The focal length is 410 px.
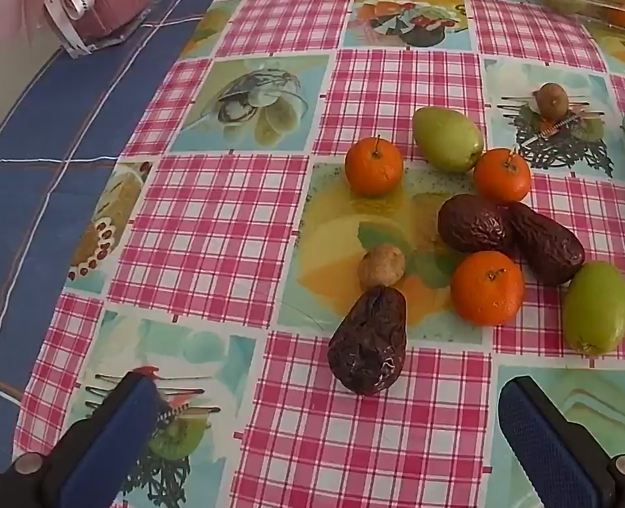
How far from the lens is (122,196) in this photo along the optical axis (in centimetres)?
29.1

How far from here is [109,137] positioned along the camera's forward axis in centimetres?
33.1

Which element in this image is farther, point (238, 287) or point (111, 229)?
point (111, 229)

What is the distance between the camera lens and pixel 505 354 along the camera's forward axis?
0.191m

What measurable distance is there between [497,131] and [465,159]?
0.198 ft

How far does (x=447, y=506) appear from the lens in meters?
0.160

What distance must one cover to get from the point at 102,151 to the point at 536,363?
1.198ft

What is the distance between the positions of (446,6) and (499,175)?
0.233 m

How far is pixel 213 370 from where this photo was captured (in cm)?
21.6

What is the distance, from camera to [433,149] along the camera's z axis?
0.232 metres

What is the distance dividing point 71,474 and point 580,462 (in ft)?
0.332

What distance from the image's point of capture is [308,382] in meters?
0.204

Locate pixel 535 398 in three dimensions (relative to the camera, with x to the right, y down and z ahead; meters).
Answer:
(0.054, 0.036, 0.085)

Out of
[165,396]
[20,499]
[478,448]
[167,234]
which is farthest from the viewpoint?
[167,234]

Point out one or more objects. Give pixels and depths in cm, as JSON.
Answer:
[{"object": "small brown fruit", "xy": [382, 267], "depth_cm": 20.7}]

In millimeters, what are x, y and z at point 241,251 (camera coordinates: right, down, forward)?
(-43, -1, 248)

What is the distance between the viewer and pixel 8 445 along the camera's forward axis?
20.7cm

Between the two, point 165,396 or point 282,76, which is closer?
point 165,396
